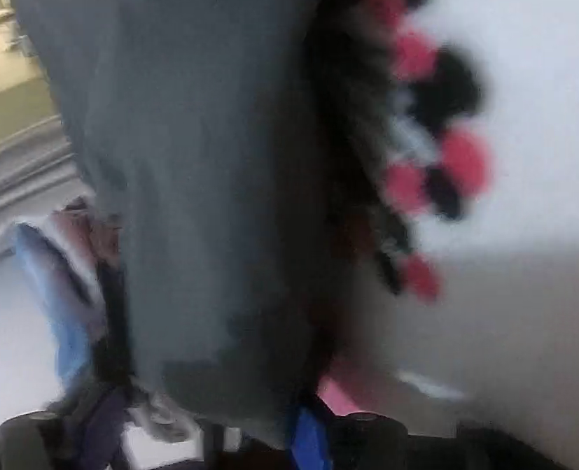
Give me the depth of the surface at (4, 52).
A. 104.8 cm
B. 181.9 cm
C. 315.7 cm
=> B
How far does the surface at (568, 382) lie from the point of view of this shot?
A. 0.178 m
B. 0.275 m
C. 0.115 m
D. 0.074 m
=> D
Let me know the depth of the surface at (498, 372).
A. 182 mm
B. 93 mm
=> B
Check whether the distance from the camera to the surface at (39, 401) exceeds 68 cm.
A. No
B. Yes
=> B
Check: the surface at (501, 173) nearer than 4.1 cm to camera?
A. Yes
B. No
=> B
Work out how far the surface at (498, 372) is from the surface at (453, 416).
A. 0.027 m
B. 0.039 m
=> A
